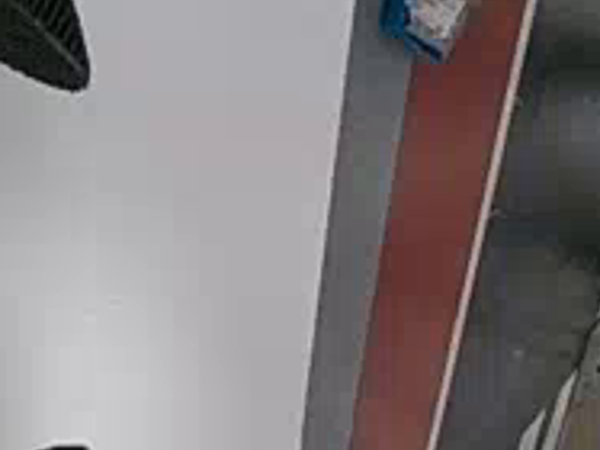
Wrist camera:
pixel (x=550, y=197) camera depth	3.79 metres
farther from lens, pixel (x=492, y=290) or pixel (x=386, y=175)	pixel (x=492, y=290)
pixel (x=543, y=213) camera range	3.78 metres
